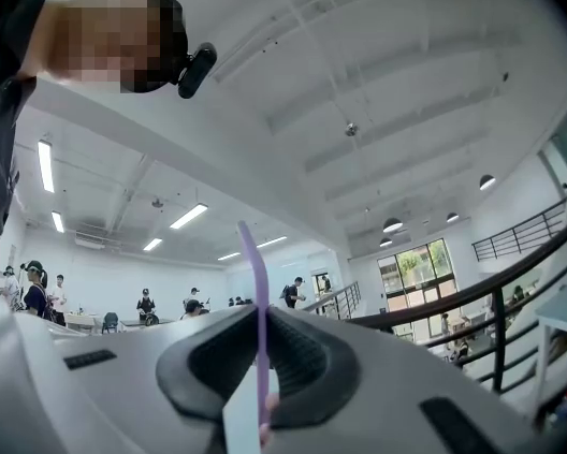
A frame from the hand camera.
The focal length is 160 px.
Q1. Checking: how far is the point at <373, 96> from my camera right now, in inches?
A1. Approx. 80.1 in

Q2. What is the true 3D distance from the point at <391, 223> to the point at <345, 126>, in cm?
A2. Approx. 251.2 cm

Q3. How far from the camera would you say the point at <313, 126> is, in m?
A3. Approx. 2.491 m

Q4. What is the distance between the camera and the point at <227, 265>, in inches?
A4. Approx. 262.9 in

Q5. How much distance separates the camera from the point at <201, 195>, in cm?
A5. Approx. 350.2 cm

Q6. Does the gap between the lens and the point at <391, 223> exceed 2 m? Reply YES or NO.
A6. YES

